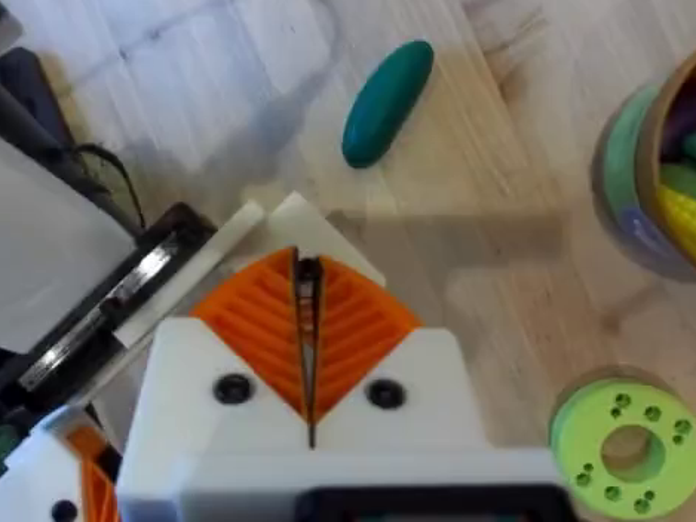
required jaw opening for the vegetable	1.4 inches
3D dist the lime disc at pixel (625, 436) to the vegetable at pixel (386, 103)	10.7 inches
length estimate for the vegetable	3.5 inches
